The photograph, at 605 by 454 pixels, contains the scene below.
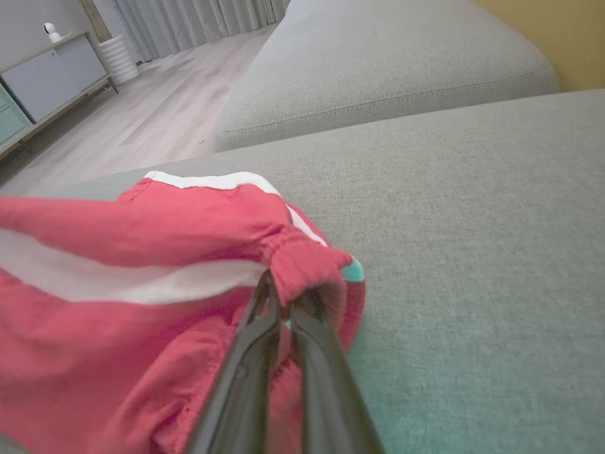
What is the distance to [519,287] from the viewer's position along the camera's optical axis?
159 mm

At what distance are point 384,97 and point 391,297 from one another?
1.291 ft

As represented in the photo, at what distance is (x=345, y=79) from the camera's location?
1.690 ft

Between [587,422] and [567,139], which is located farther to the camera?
[567,139]

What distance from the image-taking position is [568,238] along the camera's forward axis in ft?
0.572

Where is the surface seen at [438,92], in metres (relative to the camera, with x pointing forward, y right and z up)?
(0.463, 0.192, 0.189)

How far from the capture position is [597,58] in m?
0.434

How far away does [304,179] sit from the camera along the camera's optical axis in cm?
27.2

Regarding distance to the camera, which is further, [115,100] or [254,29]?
[254,29]

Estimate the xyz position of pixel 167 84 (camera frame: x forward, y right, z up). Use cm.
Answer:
(243.8, -105.1, 111.4)

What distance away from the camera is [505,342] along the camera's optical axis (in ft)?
0.460

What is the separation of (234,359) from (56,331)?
124 millimetres

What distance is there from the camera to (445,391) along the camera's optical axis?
0.428 feet

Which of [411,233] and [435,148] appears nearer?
[411,233]

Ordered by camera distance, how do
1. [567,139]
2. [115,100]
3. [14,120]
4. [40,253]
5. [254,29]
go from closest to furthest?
1. [40,253]
2. [567,139]
3. [14,120]
4. [115,100]
5. [254,29]

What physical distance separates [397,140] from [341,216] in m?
0.118

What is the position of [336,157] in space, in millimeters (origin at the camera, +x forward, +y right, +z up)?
(292, 30, 63)

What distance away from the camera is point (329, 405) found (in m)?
0.056

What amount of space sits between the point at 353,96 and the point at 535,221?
36.7 centimetres

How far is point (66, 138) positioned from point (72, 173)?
2.446 ft

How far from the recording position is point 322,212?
230 mm

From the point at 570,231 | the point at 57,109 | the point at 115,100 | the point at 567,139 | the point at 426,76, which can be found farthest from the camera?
the point at 115,100

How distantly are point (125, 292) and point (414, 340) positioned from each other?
13.7 centimetres
